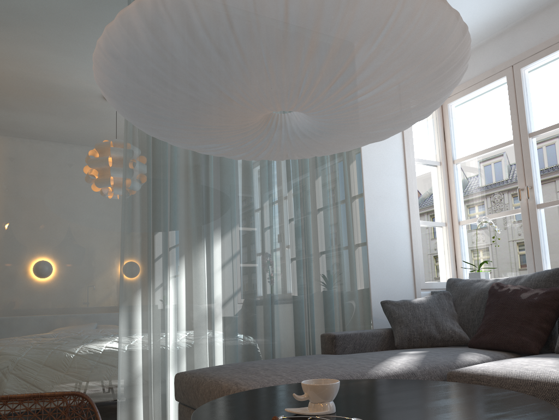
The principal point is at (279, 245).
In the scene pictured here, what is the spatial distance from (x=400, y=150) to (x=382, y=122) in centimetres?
204

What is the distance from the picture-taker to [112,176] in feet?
9.06

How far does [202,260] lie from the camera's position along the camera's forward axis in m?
2.96

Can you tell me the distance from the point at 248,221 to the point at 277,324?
697 mm

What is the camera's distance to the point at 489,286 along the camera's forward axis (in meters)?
3.07

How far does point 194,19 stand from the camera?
1.39m

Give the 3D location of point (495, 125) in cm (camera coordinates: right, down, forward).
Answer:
(1285, -718, 2873)

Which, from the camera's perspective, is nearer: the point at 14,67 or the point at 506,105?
the point at 14,67

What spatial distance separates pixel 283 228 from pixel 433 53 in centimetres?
183

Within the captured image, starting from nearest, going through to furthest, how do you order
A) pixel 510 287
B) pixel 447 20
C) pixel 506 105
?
pixel 447 20, pixel 510 287, pixel 506 105

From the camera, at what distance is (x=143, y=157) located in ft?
9.40

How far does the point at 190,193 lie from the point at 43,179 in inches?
32.2

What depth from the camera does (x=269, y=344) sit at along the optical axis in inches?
123

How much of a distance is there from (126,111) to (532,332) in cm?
226

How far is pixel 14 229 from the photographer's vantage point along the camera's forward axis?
97.6 inches

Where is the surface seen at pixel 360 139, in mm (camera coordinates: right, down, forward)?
(364, -480, 2168)

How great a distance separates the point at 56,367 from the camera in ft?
8.17

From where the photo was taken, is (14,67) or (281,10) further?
(14,67)

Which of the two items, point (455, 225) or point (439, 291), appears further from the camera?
point (455, 225)

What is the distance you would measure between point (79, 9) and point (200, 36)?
1.81m

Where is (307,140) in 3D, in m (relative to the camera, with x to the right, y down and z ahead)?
(0.12, -0.47, 2.14)

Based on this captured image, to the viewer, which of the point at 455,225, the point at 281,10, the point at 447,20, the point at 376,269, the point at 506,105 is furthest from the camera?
the point at 506,105

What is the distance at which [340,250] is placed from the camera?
350 cm
